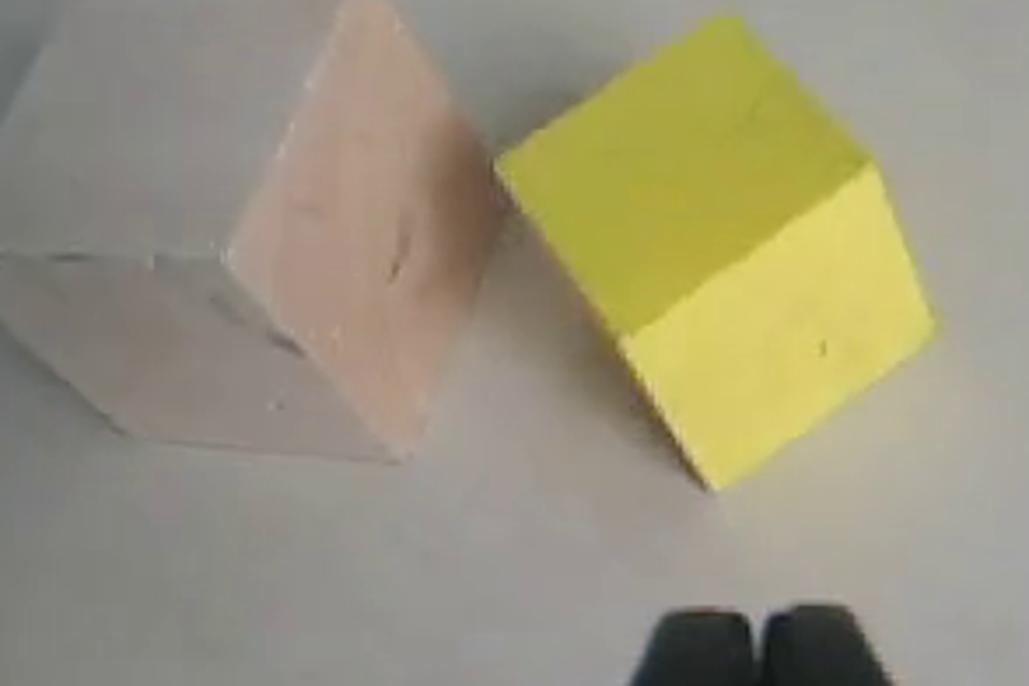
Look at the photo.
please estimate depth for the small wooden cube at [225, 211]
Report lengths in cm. About 34.6 cm from the camera.
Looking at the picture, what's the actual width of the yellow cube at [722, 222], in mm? About 59 mm across.
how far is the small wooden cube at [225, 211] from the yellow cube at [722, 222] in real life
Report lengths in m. Around 0.101 m, point to point.
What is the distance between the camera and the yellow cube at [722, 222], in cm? Close to 32.7 cm.
